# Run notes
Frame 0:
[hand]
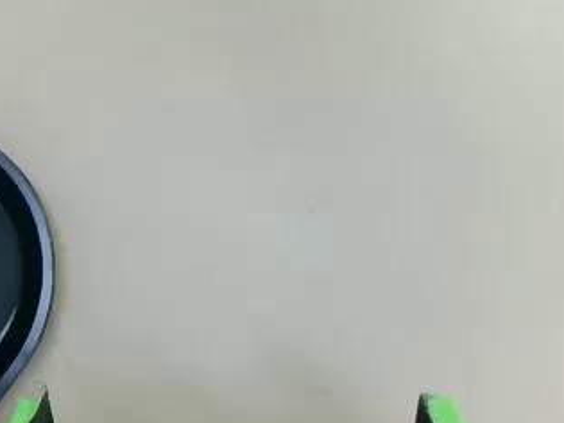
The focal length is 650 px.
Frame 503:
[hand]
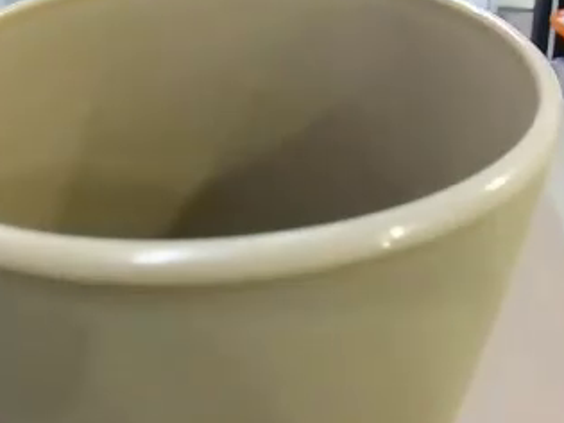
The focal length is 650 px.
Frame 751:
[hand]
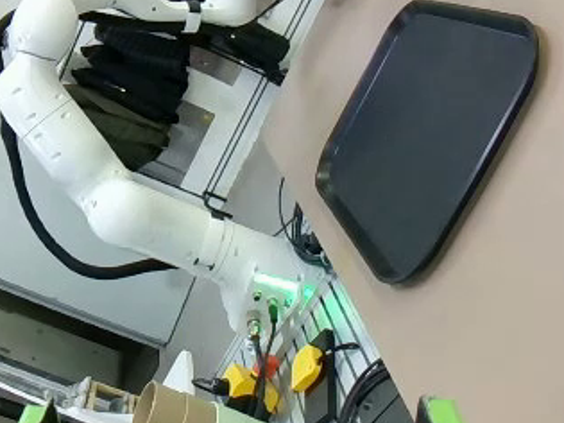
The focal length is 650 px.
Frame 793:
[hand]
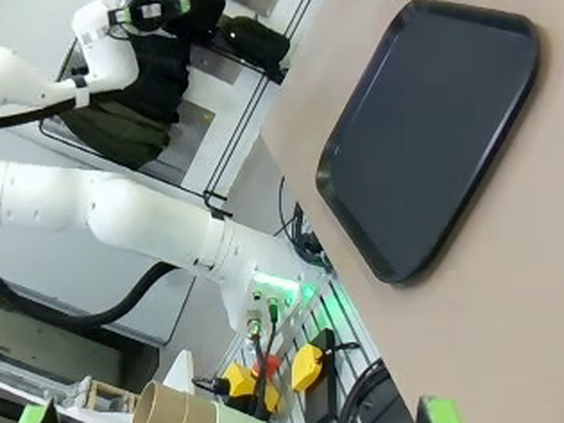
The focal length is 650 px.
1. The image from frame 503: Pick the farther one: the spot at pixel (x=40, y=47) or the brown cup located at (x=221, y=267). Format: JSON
{"result": "spot at pixel (x=40, y=47)"}
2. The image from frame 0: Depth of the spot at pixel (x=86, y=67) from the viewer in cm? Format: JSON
{"result_cm": 25.6}
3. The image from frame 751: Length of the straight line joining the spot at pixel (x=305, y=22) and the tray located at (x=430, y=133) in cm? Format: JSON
{"result_cm": 401.8}
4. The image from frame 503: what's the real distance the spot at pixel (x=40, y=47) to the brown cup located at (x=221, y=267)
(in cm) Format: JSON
{"result_cm": 6.7}
